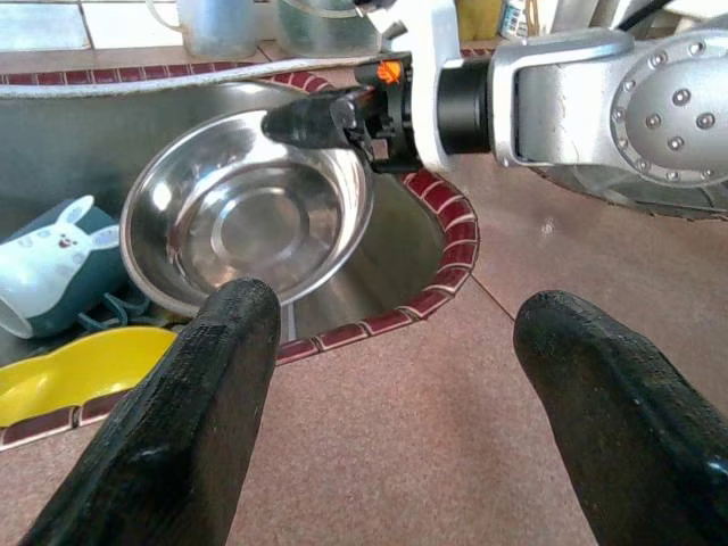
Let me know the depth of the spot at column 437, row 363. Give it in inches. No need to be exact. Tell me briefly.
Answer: Looking through the camera, the spot at column 437, row 363 is about 7 inches away.
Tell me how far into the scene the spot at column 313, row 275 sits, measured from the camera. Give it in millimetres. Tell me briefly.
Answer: The camera sees the spot at column 313, row 275 at a depth of 245 millimetres.
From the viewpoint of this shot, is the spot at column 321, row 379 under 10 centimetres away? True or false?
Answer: false
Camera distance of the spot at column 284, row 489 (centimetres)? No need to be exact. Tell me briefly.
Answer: The distance from the camera to the spot at column 284, row 489 is 13 centimetres.
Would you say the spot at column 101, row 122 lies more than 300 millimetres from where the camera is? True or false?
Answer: true
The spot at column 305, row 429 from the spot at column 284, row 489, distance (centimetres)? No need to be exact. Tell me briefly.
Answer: Straight-line distance, the spot at column 305, row 429 to the spot at column 284, row 489: 2 centimetres.
